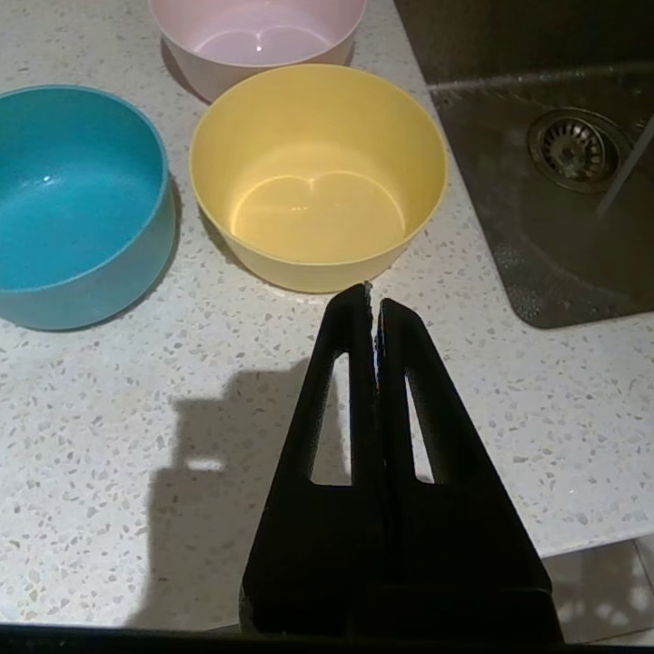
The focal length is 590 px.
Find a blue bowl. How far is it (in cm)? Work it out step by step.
Pixel: (36, 200)
Edges: (16, 90), (58, 331)
Span in pixels = √((58 − 16)² + (331 − 90)²) = 245 px
True span ≈ 11.6 cm
Distance from the camera = focal length × true span / span in pixels = 590 × 11.6 / 245 = 27.9 cm
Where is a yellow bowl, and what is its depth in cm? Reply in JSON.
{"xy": [316, 173], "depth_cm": 31.5}
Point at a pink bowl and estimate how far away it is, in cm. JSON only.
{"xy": [259, 32], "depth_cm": 36.9}
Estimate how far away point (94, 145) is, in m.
0.295
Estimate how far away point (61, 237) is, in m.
0.289
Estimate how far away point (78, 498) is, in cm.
24.0
